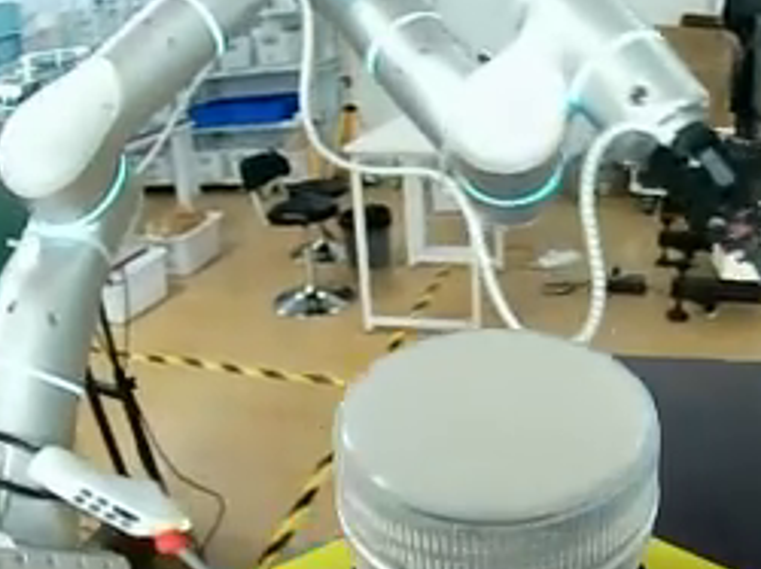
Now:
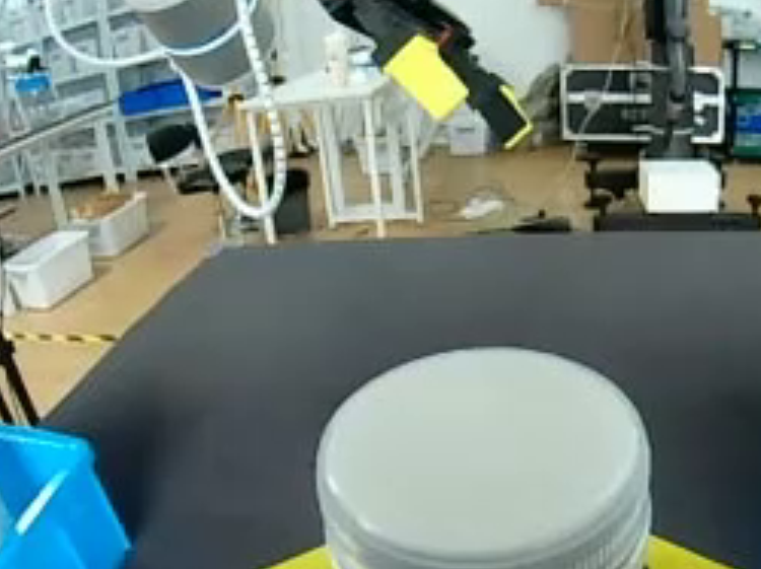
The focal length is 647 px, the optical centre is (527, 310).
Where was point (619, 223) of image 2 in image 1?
[697, 289]
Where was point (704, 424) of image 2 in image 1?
out of view
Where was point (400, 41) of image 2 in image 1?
out of view
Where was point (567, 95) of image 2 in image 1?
hidden
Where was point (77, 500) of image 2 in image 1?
out of view
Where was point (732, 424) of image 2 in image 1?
out of view
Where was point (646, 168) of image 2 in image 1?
hidden
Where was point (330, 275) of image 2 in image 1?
hidden
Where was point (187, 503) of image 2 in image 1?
out of view
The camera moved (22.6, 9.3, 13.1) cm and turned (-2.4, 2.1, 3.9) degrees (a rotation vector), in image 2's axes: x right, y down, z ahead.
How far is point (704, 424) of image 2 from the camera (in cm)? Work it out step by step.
In image 1: out of view, so can't triangulate
Estimated depth ≈ 38.2 cm
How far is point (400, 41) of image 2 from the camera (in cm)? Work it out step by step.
In image 1: out of view, so can't triangulate
Estimated depth ≈ 30.2 cm
